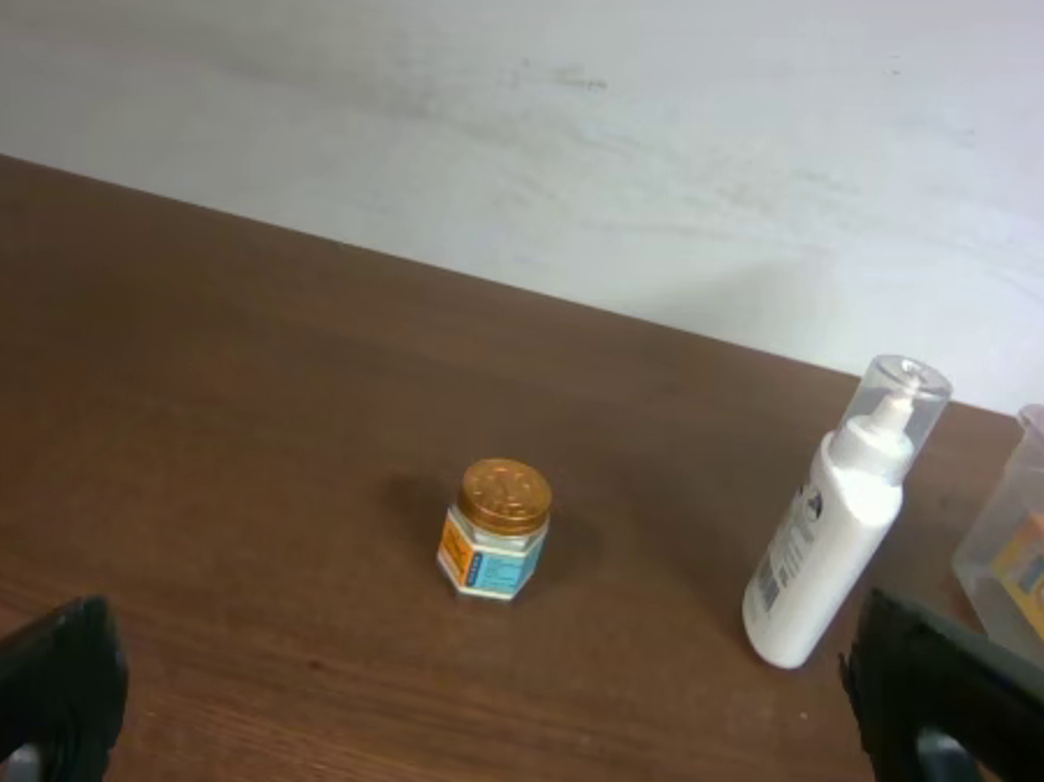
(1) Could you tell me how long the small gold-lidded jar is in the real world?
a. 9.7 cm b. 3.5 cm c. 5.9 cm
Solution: c
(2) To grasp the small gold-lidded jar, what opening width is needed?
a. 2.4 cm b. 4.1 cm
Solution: b
